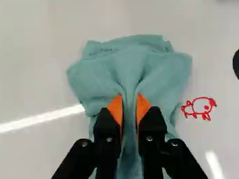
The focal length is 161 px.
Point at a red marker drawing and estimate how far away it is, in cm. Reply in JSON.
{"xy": [200, 108], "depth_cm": 24.1}
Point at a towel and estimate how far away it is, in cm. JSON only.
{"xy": [134, 65], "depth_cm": 20.1}
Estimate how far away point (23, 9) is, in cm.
29.8
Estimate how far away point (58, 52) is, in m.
0.268
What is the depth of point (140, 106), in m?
0.163
